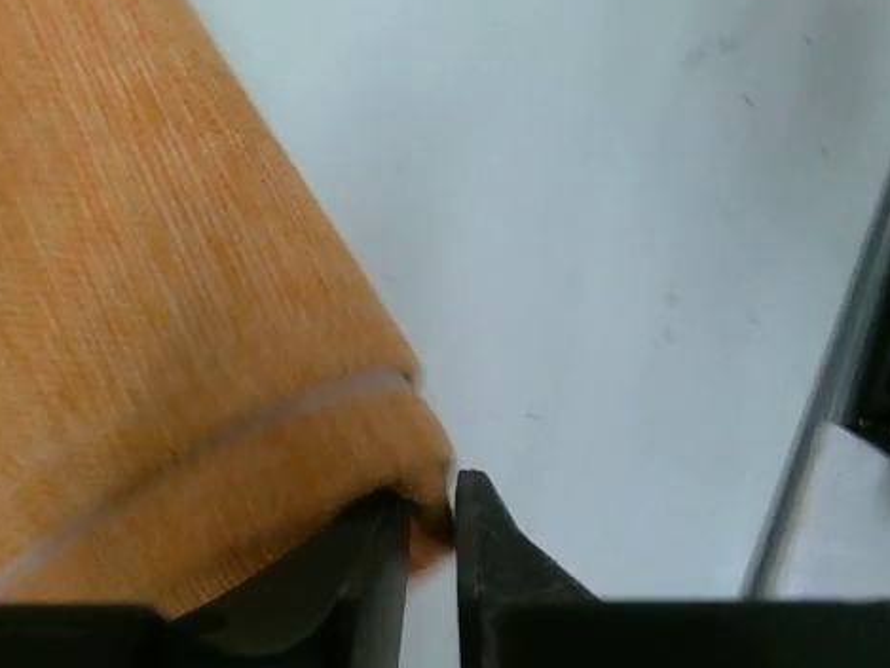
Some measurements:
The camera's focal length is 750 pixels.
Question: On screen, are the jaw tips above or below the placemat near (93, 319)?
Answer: The jaw tips appear below the placemat near (93, 319) in the camera image.

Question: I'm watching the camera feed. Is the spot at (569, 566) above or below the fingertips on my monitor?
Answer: In the photo, the spot at (569, 566) is below the fingertips.

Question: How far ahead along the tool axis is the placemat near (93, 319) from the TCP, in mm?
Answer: Looks like 34 millimetres.

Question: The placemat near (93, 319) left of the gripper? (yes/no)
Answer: yes

